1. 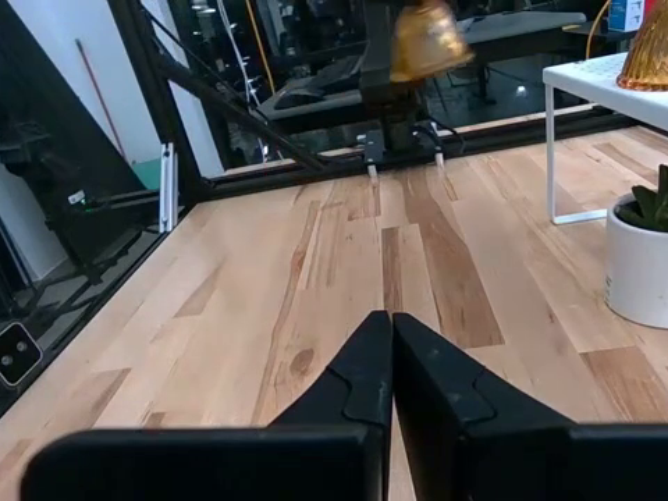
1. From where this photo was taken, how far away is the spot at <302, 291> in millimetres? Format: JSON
{"answer_mm": 455}
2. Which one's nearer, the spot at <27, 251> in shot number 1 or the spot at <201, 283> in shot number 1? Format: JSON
{"answer": "spot at <201, 283> in shot number 1"}
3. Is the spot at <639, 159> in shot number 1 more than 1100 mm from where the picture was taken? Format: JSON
{"answer": false}
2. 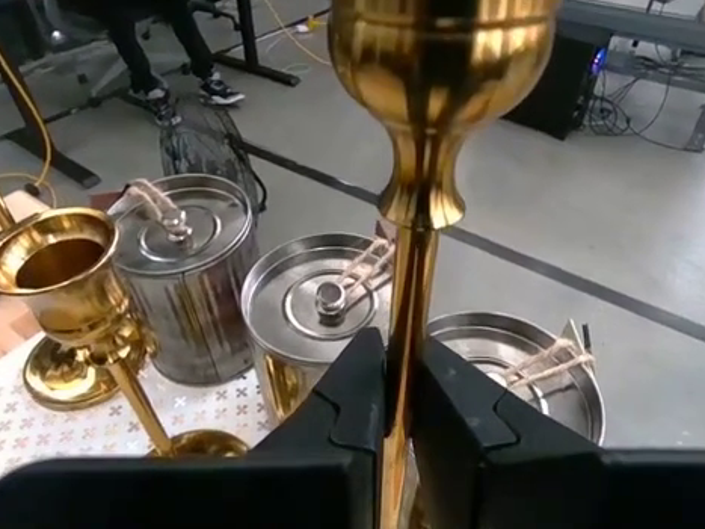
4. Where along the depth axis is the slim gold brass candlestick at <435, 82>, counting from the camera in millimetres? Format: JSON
{"answer_mm": 68}
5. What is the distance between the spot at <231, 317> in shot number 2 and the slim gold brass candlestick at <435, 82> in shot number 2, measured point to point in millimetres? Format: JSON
{"answer_mm": 209}
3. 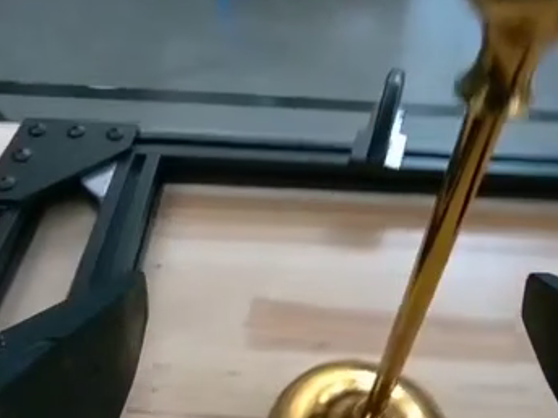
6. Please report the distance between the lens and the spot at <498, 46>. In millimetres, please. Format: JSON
{"answer_mm": 68}
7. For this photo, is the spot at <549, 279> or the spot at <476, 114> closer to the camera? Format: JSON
{"answer": "spot at <476, 114>"}
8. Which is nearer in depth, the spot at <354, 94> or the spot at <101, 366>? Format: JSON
{"answer": "spot at <101, 366>"}
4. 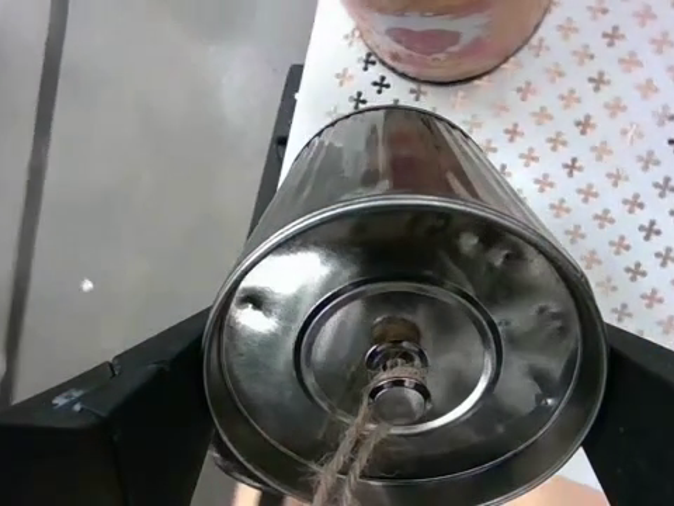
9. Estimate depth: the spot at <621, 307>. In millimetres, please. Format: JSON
{"answer_mm": 171}
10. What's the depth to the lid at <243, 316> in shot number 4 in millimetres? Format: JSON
{"answer_mm": 81}
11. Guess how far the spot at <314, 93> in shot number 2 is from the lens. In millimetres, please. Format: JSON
{"answer_mm": 3172}
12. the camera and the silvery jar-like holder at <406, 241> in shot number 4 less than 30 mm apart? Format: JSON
{"answer": false}
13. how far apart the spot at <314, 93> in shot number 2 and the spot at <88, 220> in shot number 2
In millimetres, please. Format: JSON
{"answer_mm": 3238}
